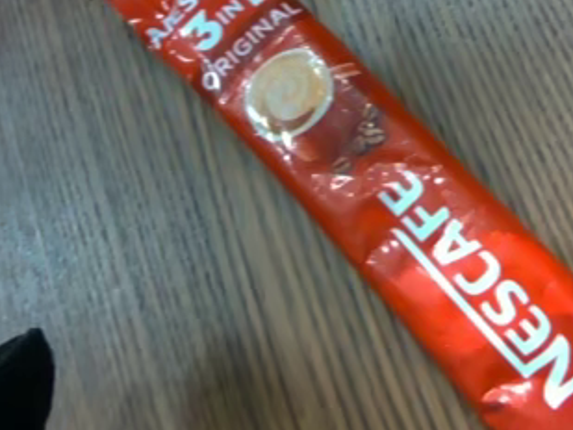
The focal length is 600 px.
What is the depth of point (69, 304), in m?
0.127
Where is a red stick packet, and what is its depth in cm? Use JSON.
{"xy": [523, 336], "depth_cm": 10.6}
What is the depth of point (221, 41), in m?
0.127
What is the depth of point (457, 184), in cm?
11.5
